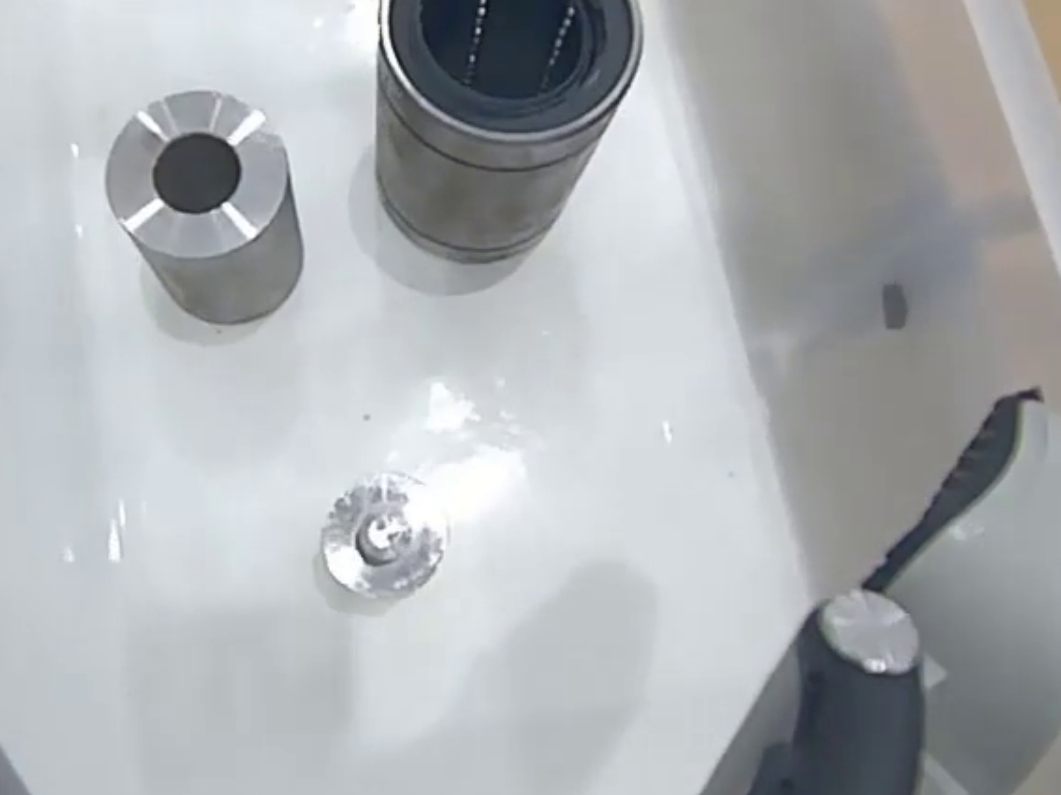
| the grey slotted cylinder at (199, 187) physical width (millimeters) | 35 |
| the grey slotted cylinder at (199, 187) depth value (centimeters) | 19 |
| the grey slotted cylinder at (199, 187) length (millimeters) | 54 |
